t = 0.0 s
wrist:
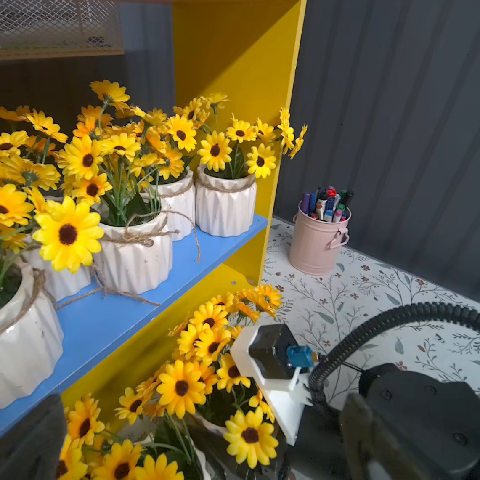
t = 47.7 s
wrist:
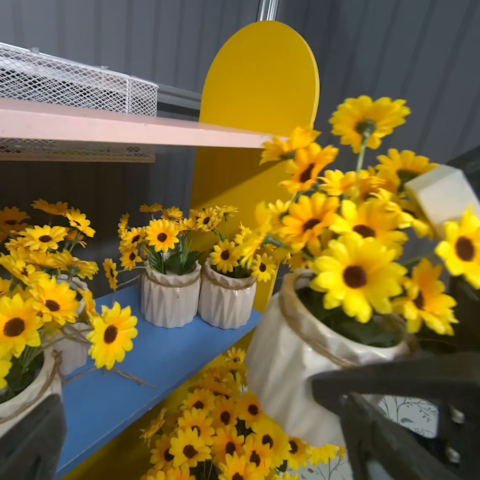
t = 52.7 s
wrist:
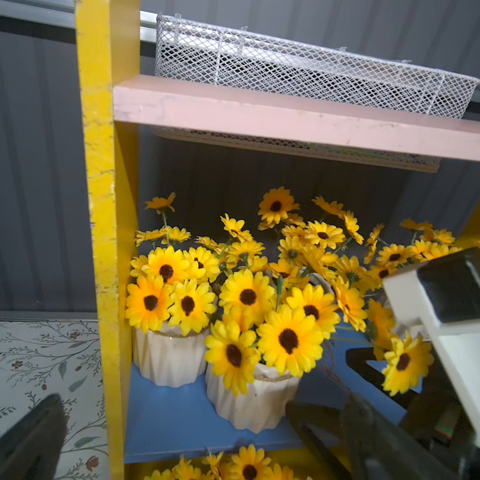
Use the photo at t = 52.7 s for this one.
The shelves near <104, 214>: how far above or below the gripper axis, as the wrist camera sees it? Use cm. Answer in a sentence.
In the tool frame, the up-or-down offset from the tool line to the shelves near <104, 214> is 4 centimetres up.
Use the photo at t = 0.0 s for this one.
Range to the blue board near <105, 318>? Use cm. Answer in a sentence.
From where the picture was taken, the blue board near <105, 318> is about 29 centimetres away.
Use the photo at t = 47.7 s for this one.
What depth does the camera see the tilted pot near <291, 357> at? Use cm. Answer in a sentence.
The distance from the camera to the tilted pot near <291, 357> comes out to 16 centimetres.
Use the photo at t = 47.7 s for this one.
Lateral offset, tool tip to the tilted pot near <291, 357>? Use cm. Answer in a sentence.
The sideways correction needed to align the end effector with the tilted pot near <291, 357> is 5 centimetres to the right.
